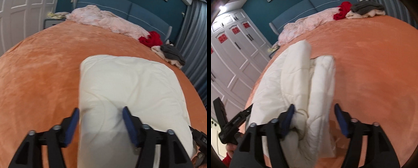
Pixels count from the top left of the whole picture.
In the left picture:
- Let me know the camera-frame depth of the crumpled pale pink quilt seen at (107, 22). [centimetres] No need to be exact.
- Roughly 95 centimetres
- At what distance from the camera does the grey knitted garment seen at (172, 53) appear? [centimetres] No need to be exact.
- Roughly 79 centimetres
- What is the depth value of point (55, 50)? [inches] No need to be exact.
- Roughly 13 inches
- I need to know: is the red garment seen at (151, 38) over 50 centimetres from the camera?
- Yes
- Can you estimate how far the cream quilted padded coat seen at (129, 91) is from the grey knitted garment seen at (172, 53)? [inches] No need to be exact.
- Roughly 42 inches
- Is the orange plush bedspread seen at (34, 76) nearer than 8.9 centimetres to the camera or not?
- No
